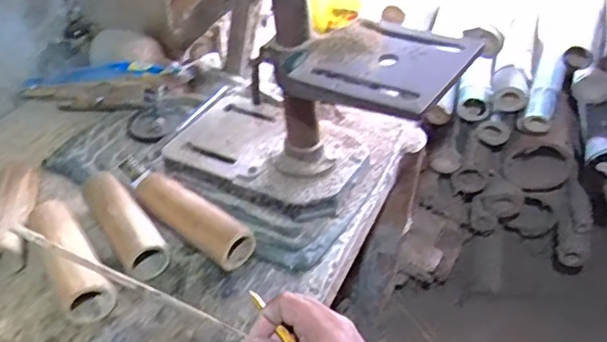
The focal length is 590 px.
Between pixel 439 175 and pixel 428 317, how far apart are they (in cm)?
31.4

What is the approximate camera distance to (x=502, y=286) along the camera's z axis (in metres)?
1.31

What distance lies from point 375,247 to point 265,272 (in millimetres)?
377

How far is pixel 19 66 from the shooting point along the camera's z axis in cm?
105.4

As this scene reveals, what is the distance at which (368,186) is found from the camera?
0.83m

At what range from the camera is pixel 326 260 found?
2.395 feet

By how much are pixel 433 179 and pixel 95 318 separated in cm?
76.4

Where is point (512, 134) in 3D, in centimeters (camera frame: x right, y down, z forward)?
(39.7, -6.9, 112.0)

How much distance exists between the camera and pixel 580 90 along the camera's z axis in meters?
1.08

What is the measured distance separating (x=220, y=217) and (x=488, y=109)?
0.61m

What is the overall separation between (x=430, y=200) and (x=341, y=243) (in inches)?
20.93

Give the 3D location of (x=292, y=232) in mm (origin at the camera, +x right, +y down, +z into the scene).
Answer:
(-15, 80, 767)

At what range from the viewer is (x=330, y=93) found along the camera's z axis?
0.62m

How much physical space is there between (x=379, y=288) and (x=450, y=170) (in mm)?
276

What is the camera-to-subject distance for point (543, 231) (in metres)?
1.35

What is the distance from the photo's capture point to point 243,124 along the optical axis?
88.6cm

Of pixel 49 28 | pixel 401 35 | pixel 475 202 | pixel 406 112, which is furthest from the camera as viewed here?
pixel 475 202

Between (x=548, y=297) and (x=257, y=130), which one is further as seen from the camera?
(x=548, y=297)

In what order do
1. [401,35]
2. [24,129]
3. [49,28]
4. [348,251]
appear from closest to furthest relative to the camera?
1. [401,35]
2. [348,251]
3. [24,129]
4. [49,28]

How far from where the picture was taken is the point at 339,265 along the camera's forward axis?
0.74 m

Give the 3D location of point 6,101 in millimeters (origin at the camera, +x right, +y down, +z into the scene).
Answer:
(-525, -124, 1045)

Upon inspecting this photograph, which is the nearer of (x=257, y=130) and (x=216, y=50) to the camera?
(x=257, y=130)

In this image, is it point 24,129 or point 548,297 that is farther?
point 548,297
